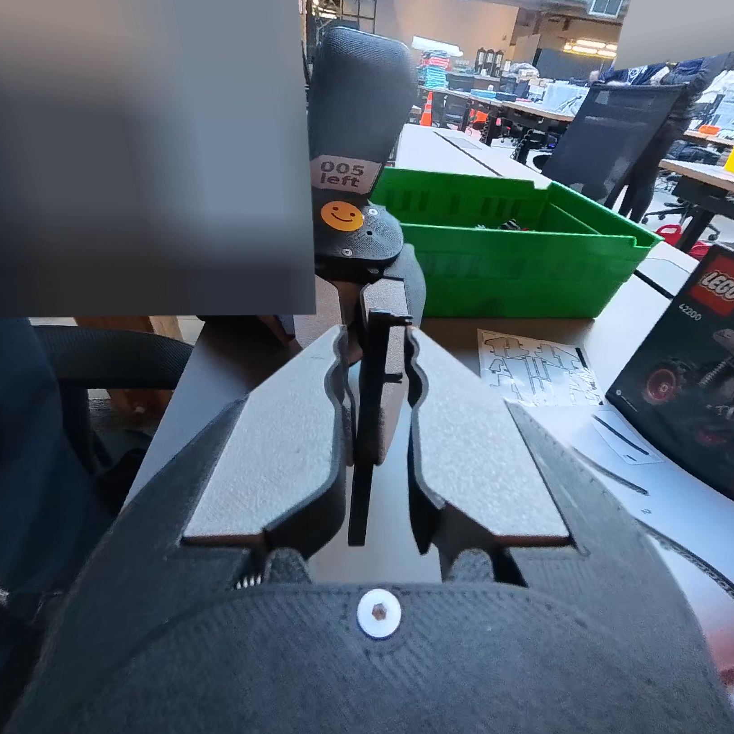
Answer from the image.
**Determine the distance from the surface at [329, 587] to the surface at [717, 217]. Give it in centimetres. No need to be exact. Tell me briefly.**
Just about 530 centimetres.

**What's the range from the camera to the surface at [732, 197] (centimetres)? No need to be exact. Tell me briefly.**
170 centimetres or so.

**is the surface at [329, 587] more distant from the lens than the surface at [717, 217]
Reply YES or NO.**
NO.

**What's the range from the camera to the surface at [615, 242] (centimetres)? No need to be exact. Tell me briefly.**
I'd say 34 centimetres.

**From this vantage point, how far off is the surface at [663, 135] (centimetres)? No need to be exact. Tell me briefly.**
Estimated at 152 centimetres.

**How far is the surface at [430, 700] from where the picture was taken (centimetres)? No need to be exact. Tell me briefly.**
Somewhere near 4 centimetres.

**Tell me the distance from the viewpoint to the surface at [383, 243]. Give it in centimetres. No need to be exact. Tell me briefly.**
21 centimetres, roughly.

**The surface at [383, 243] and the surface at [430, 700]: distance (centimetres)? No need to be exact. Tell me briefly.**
That's roughly 20 centimetres.

